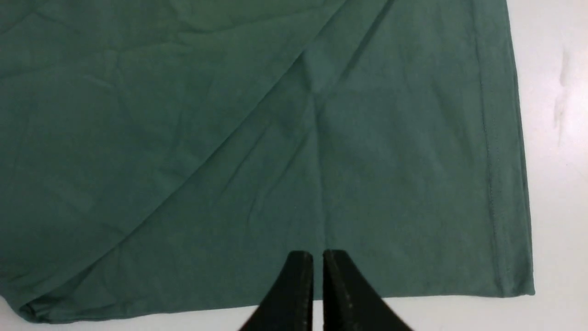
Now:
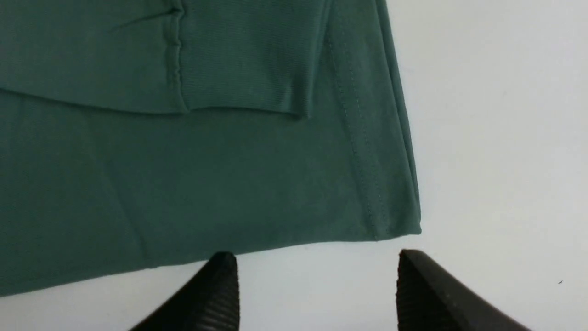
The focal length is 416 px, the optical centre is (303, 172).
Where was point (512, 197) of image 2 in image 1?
out of view
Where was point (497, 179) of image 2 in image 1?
out of view
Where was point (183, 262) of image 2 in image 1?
out of view
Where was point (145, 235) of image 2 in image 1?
out of view
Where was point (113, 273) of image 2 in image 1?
out of view
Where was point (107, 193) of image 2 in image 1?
out of view
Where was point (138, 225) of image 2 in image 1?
out of view
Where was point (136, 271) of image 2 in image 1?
out of view
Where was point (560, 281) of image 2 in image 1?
out of view
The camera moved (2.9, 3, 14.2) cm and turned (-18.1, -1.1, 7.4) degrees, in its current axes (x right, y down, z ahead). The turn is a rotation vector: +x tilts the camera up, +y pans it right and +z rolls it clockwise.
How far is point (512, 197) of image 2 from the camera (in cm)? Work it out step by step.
In image 1: out of view, so can't triangulate
Depth ≈ 19.3 cm
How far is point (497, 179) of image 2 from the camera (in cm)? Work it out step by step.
In image 1: out of view, so can't triangulate
Depth ≈ 19.0 cm
